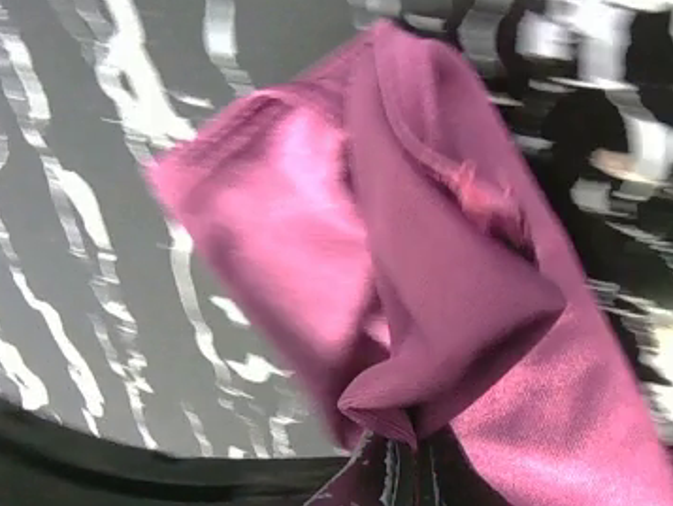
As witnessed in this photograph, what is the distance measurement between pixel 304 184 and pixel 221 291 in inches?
2.57

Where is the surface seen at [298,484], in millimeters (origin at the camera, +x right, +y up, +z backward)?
(-8, -51, -162)

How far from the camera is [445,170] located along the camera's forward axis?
5.56 inches

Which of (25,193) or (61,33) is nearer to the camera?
(61,33)

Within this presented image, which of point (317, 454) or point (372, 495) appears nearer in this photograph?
point (372, 495)

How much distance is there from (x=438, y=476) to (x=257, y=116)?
100 mm

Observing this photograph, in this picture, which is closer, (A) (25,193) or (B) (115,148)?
(B) (115,148)

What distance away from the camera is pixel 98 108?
22.8 centimetres

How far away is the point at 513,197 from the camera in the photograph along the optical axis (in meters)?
0.139

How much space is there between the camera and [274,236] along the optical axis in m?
0.181

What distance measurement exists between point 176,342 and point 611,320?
15.5 cm

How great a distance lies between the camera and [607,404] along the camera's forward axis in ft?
0.494

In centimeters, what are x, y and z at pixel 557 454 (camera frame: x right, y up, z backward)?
(4.9, -4.5, -15.8)

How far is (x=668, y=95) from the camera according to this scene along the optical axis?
0.126 m

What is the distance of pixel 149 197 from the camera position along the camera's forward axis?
9.06 inches

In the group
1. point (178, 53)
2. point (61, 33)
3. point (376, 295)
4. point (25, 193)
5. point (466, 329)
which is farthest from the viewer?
point (25, 193)

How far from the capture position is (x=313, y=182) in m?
0.173

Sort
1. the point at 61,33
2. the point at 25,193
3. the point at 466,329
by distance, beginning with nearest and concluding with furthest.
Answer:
the point at 466,329 < the point at 61,33 < the point at 25,193

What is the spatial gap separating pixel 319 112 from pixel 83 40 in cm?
9.1

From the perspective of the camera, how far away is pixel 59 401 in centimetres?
33.4

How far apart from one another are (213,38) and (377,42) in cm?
5.3

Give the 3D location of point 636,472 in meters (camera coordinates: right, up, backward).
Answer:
(0.066, -0.048, -0.153)

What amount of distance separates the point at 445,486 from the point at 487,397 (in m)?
0.064
